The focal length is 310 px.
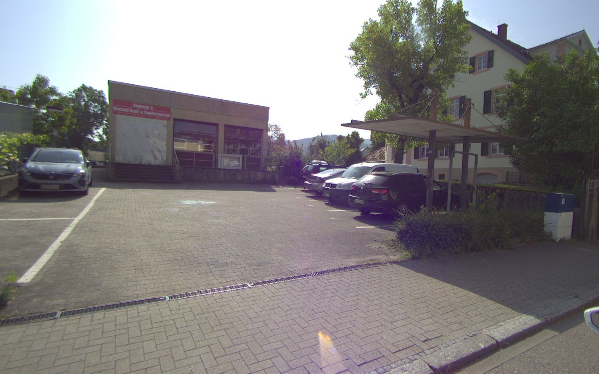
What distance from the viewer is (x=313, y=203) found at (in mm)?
11086

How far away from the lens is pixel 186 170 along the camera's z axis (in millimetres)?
17726

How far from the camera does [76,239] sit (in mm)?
5158

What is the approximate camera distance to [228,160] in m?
19.1

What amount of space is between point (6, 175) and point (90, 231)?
6666 mm

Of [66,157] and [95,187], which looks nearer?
[66,157]

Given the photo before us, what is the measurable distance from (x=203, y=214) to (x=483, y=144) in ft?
75.9

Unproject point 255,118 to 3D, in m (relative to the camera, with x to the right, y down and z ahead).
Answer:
(-3.26, -4.82, 21.90)

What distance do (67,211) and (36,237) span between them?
2.12 m

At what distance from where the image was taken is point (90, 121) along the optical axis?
64.8 meters

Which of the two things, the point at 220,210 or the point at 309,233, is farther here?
the point at 220,210

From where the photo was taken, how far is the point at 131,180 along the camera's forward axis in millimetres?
13964

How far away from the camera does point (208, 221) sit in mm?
7050

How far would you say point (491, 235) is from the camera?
698cm

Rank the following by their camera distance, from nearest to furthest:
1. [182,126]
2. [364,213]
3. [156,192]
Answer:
[364,213] < [156,192] < [182,126]

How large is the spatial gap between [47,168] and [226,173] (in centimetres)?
1022

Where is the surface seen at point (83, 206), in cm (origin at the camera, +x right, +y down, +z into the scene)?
(-559, 42, 788)

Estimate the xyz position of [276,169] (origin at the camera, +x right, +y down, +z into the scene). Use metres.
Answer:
(-1.72, -1.29, 20.60)

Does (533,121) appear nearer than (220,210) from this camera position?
No

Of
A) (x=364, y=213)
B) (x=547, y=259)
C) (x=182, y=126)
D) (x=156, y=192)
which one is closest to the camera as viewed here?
(x=547, y=259)

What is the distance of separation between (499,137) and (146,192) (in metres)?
11.7

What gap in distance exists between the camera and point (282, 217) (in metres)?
8.19

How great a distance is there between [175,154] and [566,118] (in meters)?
16.9
